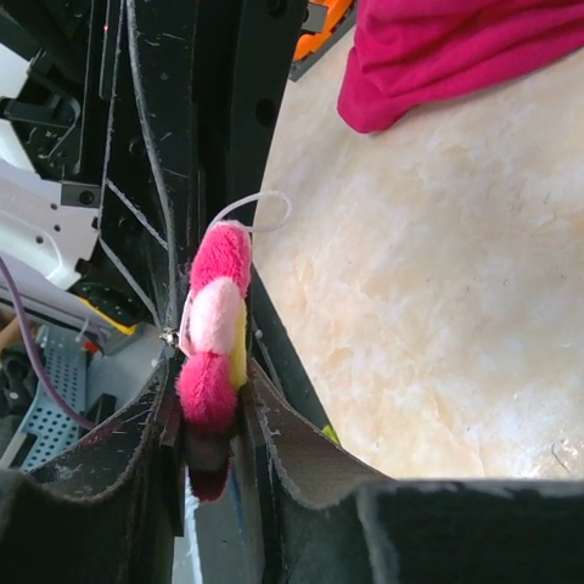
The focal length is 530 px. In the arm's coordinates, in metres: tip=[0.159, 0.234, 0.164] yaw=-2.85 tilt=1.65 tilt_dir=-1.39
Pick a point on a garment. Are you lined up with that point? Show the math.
Garment: at (439, 48)
Going straight down, the gripper lands at: (541, 510)
Gap right in the image: about 0.085 m (as if seen from straight overhead; perspective puts the point's pixel left of the landing spot)
Gap up in the image: about 0.273 m
Image right, in the arm's axes = (cos(yaw), sin(yaw)) = (cos(-2.85), sin(-2.85)) = (-0.958, -0.287)
Image up, in the arm's axes = (-sin(yaw), cos(yaw)) = (0.287, -0.958)
Move = gap right * image right + gap up * image up = 0.085 * (-0.958, -0.287) + 0.273 * (0.287, -0.958) = (-0.003, -0.286) m
Goal = tip + move = (0.159, 0.234) + (-0.003, -0.286) = (0.156, -0.052) m
Length of the move = sqrt((-0.003)^2 + (-0.286)^2) = 0.286 m
Lined up (within 0.02 m)? 0.286 >= 0.02, so no
